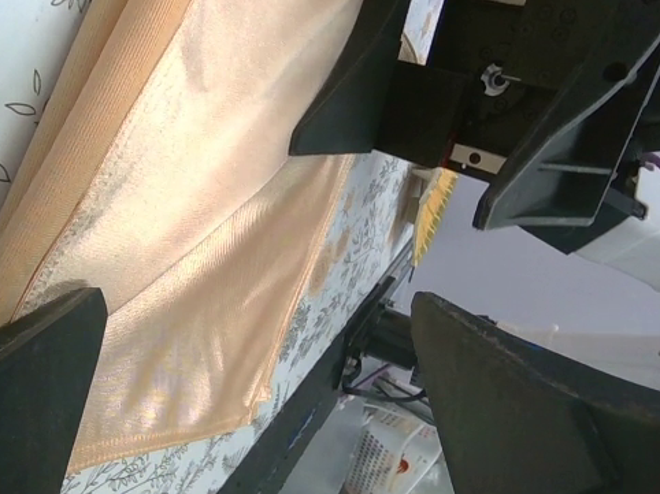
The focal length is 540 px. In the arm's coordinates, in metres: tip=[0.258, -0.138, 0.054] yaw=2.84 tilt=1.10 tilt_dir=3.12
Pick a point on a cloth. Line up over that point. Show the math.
Cloth: at (165, 199)
Going straight down, the gripper lands at: (138, 259)
Error right in the picture: about 0.016 m
Error up in the picture: about 0.013 m
Picture right, in the arm's axes = (cos(yaw), sin(yaw)) = (cos(2.84), sin(2.84)) = (-0.955, 0.297)
Picture up, in the arm's axes = (-sin(yaw), cos(yaw)) = (-0.297, -0.955)
Move = error right * picture right + error up * picture up = 0.016 * (-0.955, 0.297) + 0.013 * (-0.297, -0.955) = (-0.019, -0.008) m
Goal = tip + move = (0.258, -0.138) + (-0.019, -0.008) = (0.239, -0.146) m
Distance to move = sqrt((-0.019)^2 + (-0.008)^2) = 0.021 m
Lined up before moving (within 0.02 m)? 0.021 >= 0.02, so no
